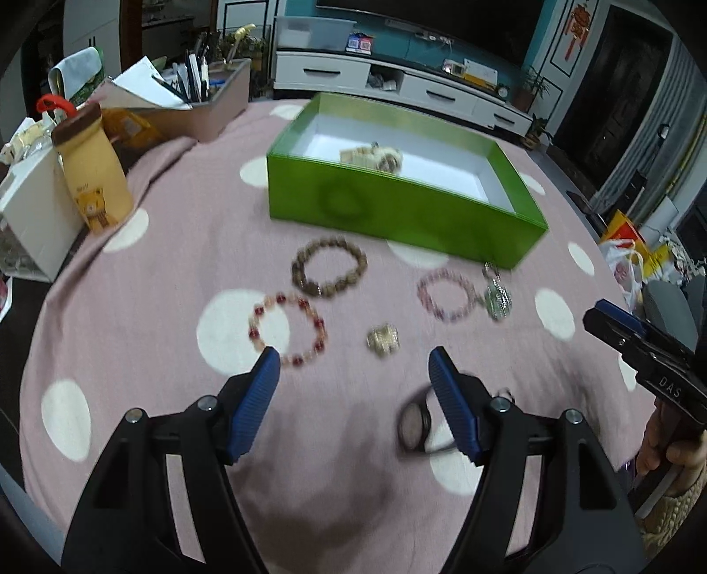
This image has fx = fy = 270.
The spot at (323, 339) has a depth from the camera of 0.194 metres.
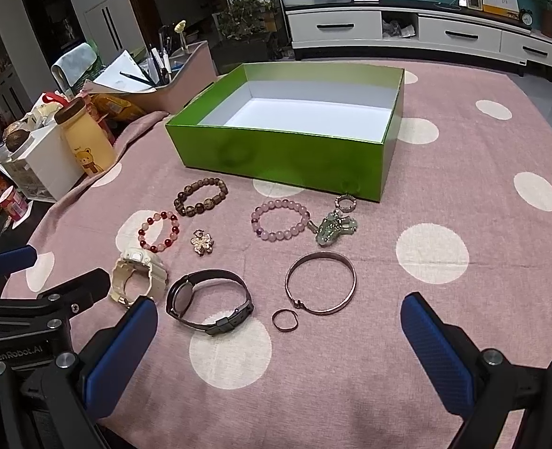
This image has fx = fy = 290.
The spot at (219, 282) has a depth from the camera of 0.267 metres.
